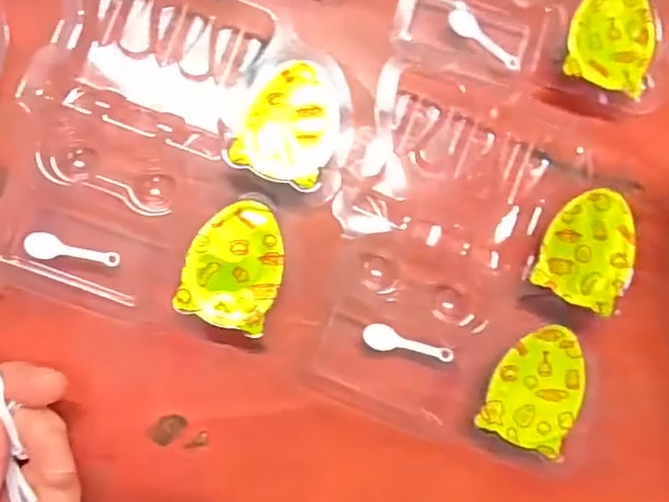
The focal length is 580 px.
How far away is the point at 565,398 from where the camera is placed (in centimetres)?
25.7

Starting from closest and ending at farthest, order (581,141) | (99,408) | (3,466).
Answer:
(3,466) < (99,408) < (581,141)

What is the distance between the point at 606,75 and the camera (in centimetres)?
27.6

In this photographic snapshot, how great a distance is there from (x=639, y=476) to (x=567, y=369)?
0.219 ft

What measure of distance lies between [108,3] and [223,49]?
5.5 cm

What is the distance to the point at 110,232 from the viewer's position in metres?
0.24

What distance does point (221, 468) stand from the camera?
9.61 inches

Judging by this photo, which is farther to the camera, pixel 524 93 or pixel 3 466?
pixel 524 93

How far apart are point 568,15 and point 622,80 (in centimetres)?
3.8

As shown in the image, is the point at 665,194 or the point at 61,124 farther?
the point at 665,194

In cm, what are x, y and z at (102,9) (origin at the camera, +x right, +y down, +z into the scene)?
(-10.4, -10.9, 24.7)

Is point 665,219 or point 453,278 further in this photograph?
point 665,219

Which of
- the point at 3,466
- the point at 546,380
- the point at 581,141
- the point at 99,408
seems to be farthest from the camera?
the point at 581,141

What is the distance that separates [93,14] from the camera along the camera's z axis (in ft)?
0.81

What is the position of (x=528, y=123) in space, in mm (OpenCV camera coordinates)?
(88, -59, 280)

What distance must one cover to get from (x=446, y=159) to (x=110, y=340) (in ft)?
0.56

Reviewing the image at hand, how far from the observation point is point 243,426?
0.811ft

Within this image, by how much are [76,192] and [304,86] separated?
0.355 ft

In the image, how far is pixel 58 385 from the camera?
19.8 cm

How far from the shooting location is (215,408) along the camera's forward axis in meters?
0.24

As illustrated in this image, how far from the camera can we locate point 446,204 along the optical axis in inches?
10.72

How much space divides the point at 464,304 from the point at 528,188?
64mm

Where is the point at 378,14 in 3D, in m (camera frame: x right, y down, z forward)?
(0.019, -0.111, 0.276)
